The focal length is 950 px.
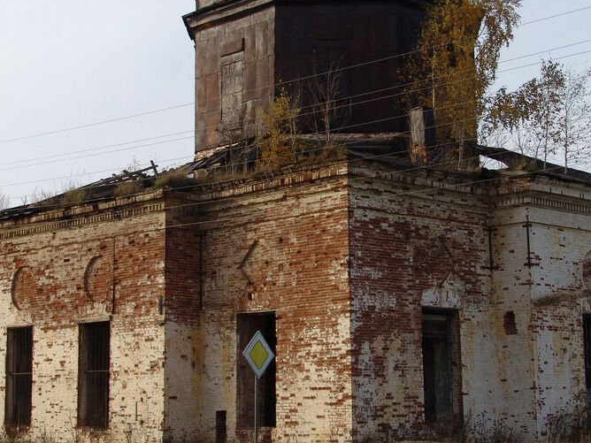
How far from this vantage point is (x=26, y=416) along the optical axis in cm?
1949

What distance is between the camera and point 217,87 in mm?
20973

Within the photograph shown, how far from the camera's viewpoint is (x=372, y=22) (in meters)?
19.7

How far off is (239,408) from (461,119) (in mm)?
7387

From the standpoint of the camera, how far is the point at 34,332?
1912 cm

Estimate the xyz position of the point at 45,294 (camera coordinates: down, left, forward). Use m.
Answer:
(1.44, 4.96, 19.07)

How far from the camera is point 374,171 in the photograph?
15.0 metres

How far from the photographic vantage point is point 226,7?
2061 cm

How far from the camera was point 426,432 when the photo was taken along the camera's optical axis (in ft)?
49.8

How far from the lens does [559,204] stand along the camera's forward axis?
16.8 meters

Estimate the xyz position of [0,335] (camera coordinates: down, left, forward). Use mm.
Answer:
(2346, 6075, 19847)

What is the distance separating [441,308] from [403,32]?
669 cm

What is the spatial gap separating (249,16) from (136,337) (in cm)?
750

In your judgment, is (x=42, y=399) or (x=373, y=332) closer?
(x=373, y=332)

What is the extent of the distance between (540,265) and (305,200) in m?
4.30

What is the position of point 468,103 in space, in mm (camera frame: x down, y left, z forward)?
(-2445, -3567, 19363)

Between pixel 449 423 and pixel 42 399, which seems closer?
pixel 449 423

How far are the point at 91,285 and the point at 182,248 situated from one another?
7.39 ft

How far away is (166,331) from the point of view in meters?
16.6

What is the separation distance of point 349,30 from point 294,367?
7744 mm

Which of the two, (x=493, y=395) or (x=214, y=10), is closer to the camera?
(x=493, y=395)
